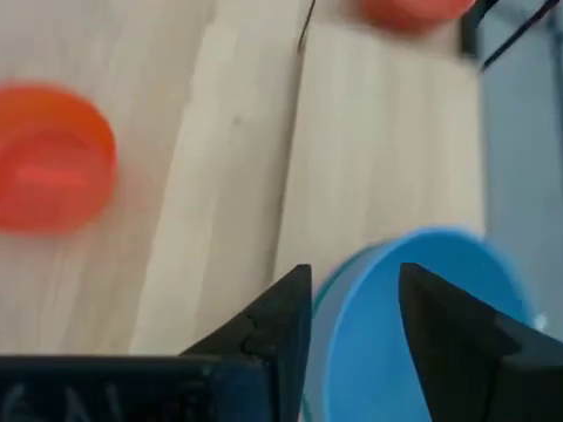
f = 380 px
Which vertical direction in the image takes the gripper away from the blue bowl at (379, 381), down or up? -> up
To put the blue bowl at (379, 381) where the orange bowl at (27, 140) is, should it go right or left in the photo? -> left
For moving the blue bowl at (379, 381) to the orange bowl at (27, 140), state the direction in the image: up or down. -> up
